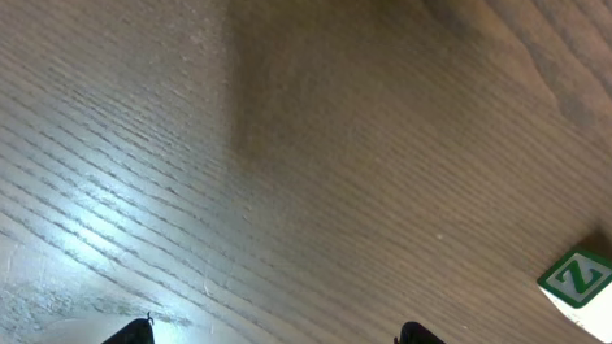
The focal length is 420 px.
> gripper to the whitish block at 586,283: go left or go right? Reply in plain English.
To grasp the whitish block at 586,283, the jaws have to slide right.
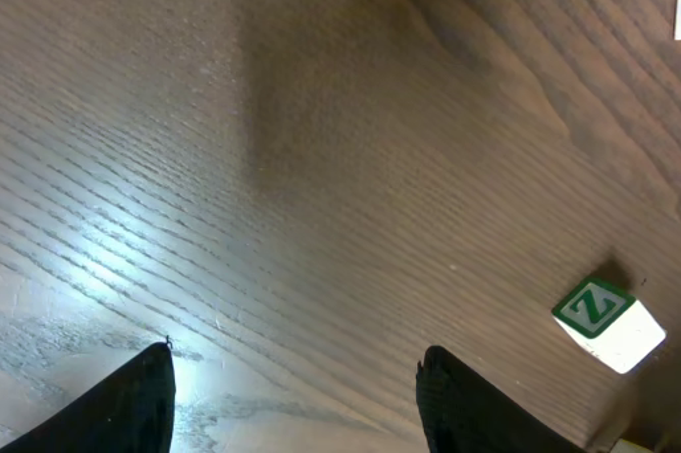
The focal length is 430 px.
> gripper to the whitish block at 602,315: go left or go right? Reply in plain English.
To grasp the whitish block at 602,315, the jaws have to slide right.
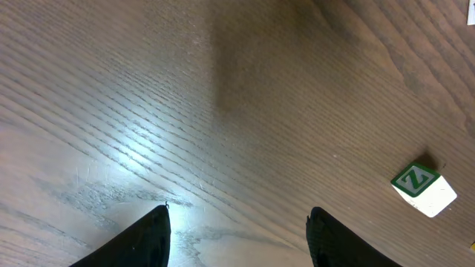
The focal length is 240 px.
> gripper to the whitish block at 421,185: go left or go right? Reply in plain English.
To grasp the whitish block at 421,185, the jaws have to slide right.
